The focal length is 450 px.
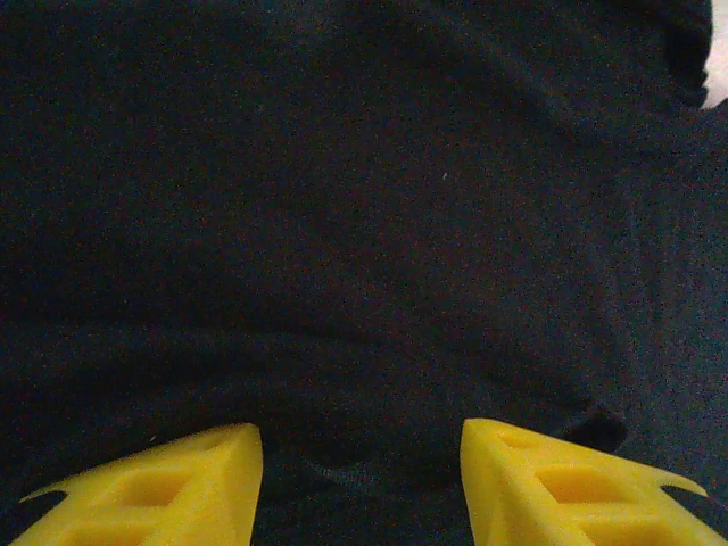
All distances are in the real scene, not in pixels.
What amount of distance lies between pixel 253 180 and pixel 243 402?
1.70 inches

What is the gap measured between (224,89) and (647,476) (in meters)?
0.095

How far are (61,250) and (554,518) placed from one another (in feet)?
0.268

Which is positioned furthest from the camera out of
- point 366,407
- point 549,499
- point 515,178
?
point 515,178

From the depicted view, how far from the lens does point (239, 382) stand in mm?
87

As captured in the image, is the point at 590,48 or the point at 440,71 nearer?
the point at 440,71

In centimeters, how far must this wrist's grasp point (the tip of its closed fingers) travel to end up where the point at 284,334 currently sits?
2.8

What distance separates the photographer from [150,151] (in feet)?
0.248

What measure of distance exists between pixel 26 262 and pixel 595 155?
0.534 ft

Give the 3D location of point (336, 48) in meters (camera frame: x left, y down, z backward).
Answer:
(0.005, -0.048, -0.095)

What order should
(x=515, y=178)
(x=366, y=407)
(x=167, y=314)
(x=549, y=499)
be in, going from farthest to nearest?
(x=515, y=178), (x=366, y=407), (x=167, y=314), (x=549, y=499)

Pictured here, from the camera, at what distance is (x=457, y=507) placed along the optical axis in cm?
12.9

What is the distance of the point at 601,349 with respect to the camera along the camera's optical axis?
17.4 cm

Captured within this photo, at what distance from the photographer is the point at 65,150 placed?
0.069 m

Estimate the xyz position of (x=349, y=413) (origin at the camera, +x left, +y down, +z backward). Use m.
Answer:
(0.002, 0.031, -0.100)

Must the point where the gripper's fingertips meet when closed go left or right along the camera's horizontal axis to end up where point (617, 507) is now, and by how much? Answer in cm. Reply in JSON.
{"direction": "right", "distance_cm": 3.4}

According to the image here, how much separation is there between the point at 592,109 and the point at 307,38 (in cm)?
10.5

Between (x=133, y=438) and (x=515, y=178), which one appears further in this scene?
(x=515, y=178)

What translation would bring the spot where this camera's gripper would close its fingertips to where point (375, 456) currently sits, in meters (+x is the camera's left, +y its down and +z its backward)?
(-0.004, 0.009, -0.015)

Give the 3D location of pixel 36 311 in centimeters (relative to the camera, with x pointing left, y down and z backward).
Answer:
(5.1, 0.6, -7.1)

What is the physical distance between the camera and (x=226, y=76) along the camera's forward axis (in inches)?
3.21

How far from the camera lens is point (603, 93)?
151 millimetres

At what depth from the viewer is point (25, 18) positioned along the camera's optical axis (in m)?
0.067

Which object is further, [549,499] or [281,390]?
[281,390]

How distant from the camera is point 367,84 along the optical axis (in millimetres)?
101

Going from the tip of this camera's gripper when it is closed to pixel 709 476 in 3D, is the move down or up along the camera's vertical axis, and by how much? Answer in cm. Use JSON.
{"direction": "down", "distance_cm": 8.4}

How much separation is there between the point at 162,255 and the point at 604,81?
0.153 metres
